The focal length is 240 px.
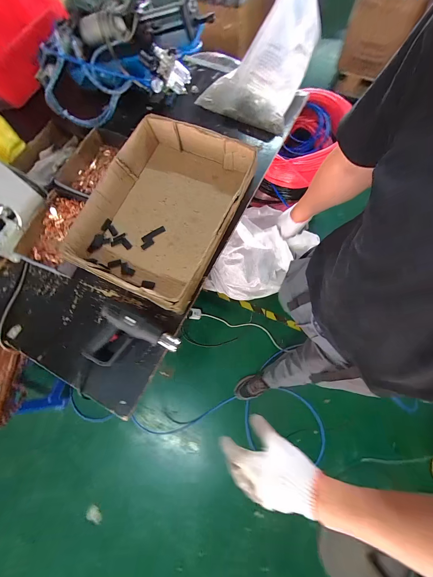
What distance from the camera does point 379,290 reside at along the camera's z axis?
0.28 meters

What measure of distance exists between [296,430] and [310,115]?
1.57 meters

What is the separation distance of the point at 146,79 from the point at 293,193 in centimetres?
74.5

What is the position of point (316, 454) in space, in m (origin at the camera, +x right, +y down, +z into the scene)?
(0.503, 0.837, 1.213)

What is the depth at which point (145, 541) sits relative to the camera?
3.845 feet

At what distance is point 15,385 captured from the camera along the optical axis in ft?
3.33

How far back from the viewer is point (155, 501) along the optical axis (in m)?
1.23

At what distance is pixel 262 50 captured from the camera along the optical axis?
75.8cm

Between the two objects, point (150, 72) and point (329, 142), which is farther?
point (329, 142)

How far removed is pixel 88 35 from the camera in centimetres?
71.8

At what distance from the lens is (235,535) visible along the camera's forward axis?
1179 mm

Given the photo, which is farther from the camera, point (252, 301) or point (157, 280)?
point (252, 301)

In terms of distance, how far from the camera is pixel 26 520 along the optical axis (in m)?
1.22

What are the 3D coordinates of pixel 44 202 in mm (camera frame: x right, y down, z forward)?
(-545, -273, 763)

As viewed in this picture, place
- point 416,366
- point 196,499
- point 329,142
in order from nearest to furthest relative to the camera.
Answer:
point 416,366
point 329,142
point 196,499

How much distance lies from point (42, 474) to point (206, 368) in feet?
3.20

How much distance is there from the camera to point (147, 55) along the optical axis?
0.69m

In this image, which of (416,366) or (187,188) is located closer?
(416,366)

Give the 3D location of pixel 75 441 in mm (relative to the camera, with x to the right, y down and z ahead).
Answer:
(-744, 807, 1265)

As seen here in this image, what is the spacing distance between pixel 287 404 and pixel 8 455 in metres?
1.52

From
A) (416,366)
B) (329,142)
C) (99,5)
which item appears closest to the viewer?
(416,366)

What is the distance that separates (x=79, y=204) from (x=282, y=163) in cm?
81.8

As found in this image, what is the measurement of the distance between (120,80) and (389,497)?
1155mm
